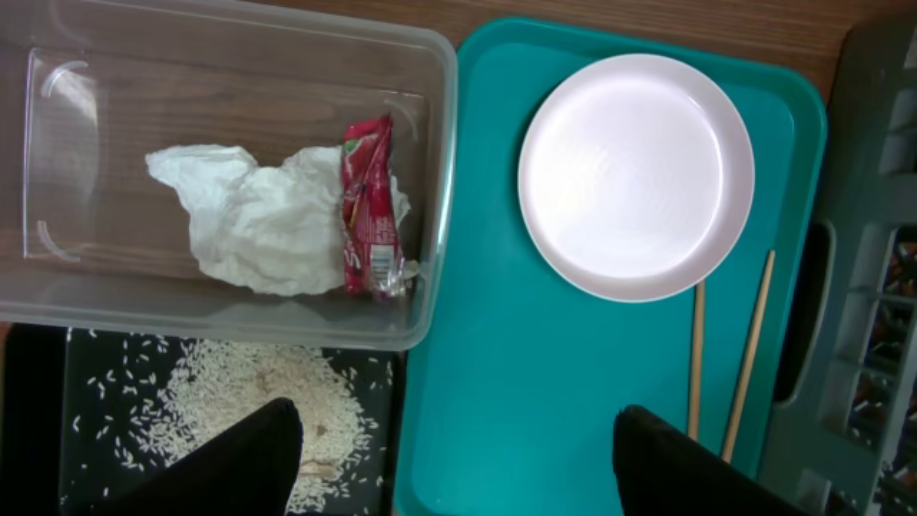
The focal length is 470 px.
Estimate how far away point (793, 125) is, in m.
0.382
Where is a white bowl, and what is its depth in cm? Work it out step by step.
Position in the image: (638, 158)
Opposite edges: (636, 55), (636, 301)
Size in pixels = 301 - 55 = 246 px
Actual size: about 18.8 cm
Distance from the camera = focal length * actual size / size in pixels = 470 * 18.8 / 246 = 35.9 cm
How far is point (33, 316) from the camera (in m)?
0.255
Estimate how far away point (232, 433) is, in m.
0.076
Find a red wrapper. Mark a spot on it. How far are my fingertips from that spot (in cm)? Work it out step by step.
Where the fingertips would meet: at (455, 422), depth: about 9.5 cm
Red wrapper: at (374, 260), depth: about 32.2 cm
Ahead = object depth - fingertip depth = 32.2 - 9.5 = 22.7 cm
Right of the fingertips: about -5.8 cm
Down from the fingertips: about -3.2 cm
Straight-line distance = sqrt(ahead^2 + right^2 + down^2) = sqrt(22.7^2 + (-5.8)^2 + (-3.2)^2) = 23.6 cm
